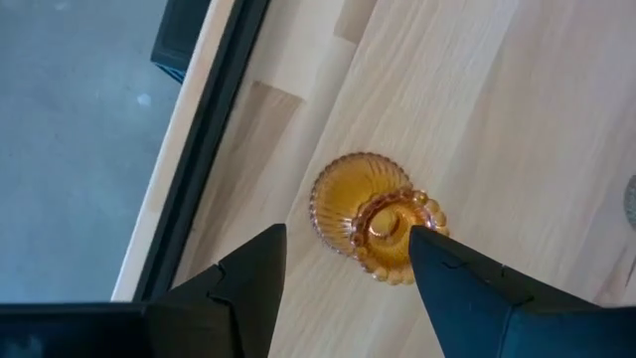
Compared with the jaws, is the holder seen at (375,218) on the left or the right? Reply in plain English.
Horizontally, the holder seen at (375,218) is offset from the gripper to the right.
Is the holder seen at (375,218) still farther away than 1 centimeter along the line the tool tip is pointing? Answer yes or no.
yes
